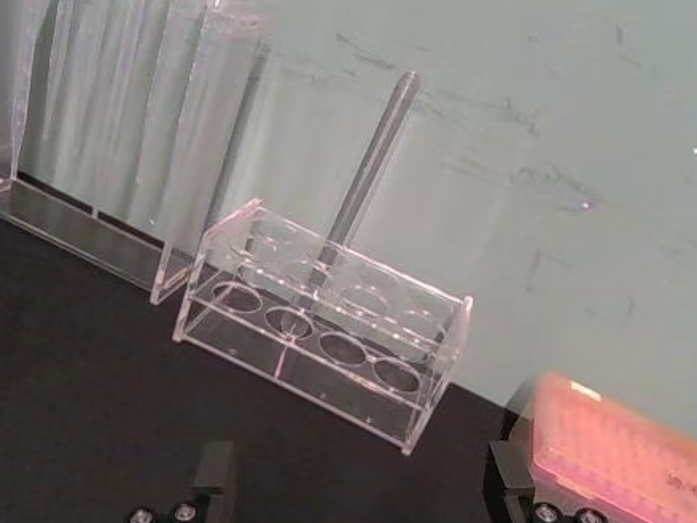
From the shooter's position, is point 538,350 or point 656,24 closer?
point 656,24

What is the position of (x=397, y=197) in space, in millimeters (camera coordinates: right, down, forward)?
(31, -41, 405)

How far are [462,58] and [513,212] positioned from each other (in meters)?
0.097

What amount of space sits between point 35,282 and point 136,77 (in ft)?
0.496

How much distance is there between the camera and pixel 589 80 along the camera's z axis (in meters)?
0.349

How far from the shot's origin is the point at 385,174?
401 mm

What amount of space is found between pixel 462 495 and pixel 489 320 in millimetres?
117

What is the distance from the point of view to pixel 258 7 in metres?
0.384

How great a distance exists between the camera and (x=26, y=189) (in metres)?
0.441

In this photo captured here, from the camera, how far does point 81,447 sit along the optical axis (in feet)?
0.934

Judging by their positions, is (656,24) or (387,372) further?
(387,372)

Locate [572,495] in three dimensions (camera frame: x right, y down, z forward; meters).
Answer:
(0.115, 0.121, 0.325)

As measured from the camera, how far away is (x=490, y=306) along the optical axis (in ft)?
1.361

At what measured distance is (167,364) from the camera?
350 mm

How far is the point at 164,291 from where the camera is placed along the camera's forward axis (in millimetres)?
398

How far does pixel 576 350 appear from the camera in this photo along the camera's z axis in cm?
41.0

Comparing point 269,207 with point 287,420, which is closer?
point 287,420

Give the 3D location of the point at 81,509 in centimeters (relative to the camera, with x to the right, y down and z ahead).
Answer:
(-11.2, 10.5, 25.9)

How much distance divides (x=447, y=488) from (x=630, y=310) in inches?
6.25

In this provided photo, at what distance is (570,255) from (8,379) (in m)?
0.321

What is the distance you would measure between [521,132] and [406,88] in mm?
73
